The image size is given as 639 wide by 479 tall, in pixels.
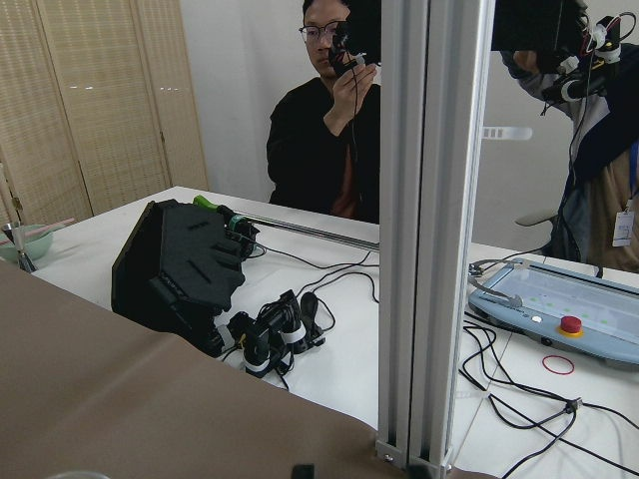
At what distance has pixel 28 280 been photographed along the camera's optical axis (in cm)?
80.8

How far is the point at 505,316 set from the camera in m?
0.763

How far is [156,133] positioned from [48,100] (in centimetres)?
49.9

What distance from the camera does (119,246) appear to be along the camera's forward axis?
3.808 feet

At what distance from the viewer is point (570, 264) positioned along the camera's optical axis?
0.951m

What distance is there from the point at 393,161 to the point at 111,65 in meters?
1.950

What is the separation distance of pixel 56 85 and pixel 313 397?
1681 millimetres

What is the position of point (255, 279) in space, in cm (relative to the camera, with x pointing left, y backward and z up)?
(13.9, -98.2, -8.9)

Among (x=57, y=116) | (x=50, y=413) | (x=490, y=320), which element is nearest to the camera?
(x=50, y=413)

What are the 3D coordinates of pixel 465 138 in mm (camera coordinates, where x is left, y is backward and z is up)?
(-91, -288, 62)

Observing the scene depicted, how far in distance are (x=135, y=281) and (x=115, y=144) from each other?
1.460 meters

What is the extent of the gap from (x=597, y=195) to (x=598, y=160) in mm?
92

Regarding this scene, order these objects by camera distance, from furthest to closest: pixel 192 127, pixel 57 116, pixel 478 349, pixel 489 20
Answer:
pixel 192 127 > pixel 57 116 > pixel 478 349 > pixel 489 20

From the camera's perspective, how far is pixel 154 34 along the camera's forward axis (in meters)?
2.055

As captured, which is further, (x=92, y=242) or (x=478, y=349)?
(x=92, y=242)

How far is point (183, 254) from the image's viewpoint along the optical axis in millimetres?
772

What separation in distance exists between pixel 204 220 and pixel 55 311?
29.1 centimetres

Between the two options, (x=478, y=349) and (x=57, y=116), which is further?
(x=57, y=116)

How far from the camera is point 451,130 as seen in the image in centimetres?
29.3

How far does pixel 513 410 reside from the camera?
62.2cm

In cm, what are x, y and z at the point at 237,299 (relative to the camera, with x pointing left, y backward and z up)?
(16.5, -91.4, -12.2)

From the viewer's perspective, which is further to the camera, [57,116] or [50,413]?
[57,116]

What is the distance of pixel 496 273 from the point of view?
2.900 ft
